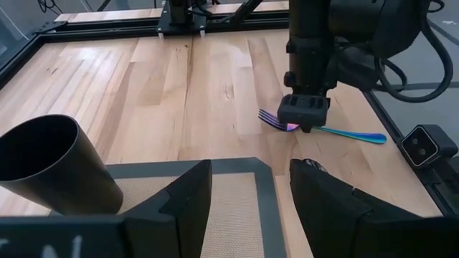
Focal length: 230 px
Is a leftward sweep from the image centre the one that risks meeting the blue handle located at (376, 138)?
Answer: no
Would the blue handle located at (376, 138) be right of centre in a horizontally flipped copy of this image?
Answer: no
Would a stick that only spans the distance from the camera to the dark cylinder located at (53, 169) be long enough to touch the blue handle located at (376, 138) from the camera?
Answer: no
